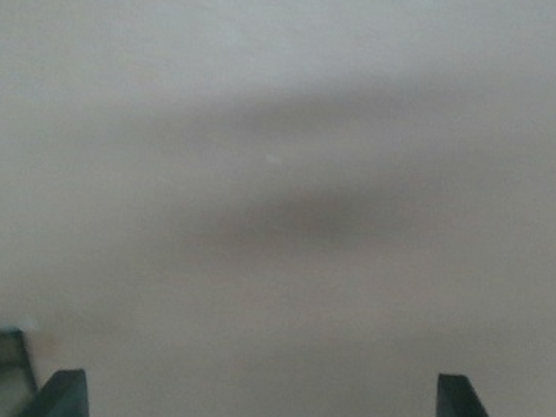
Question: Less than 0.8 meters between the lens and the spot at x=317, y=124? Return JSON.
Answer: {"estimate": true}

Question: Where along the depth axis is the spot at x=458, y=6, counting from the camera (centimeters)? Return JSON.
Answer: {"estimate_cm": 43.8}

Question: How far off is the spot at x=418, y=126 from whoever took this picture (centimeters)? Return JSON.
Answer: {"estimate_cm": 46.3}

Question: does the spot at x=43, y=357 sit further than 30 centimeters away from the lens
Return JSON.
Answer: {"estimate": true}

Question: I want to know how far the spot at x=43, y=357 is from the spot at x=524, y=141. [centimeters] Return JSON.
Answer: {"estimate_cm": 44.1}

